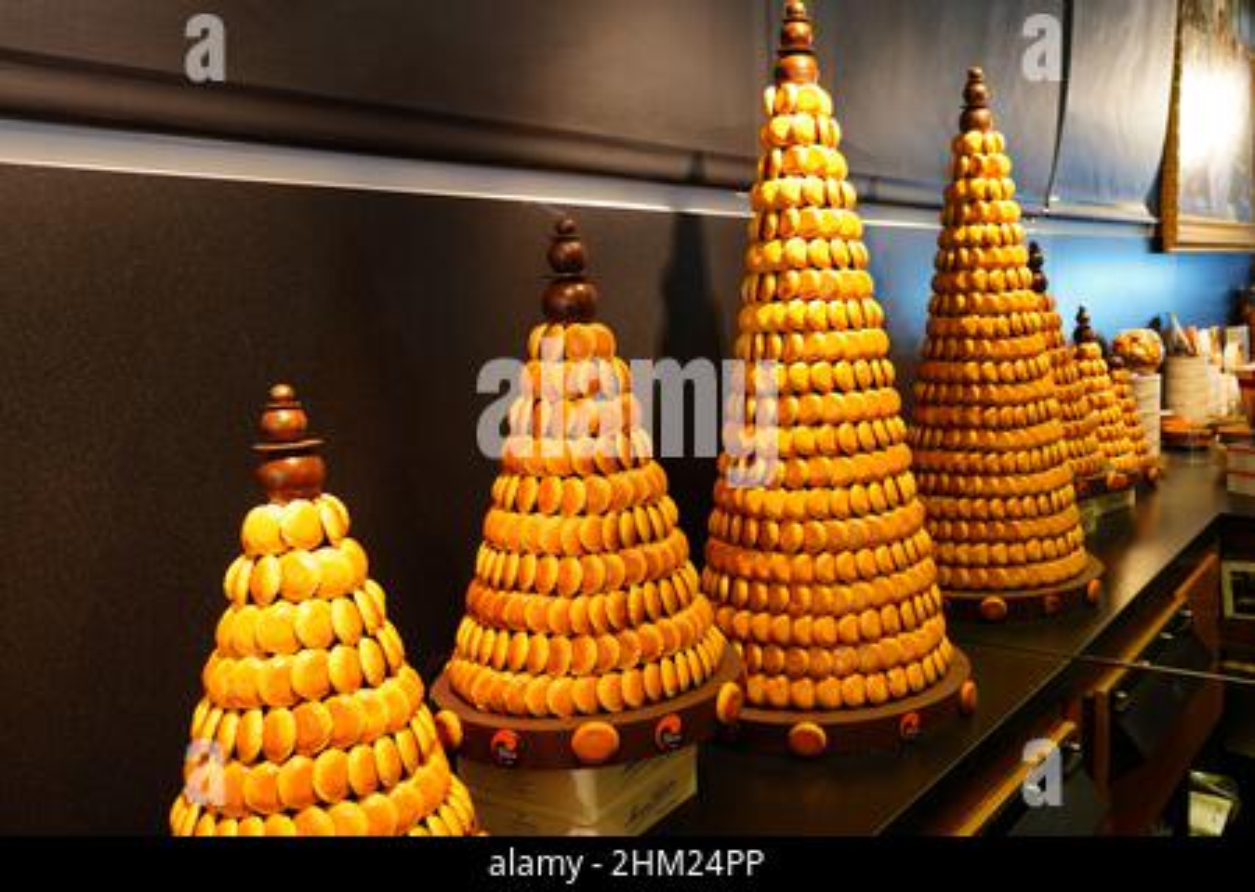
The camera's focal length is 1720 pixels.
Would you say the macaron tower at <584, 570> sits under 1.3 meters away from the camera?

No.

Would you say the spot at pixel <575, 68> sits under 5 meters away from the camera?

Yes.

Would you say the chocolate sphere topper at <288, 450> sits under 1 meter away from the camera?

No.

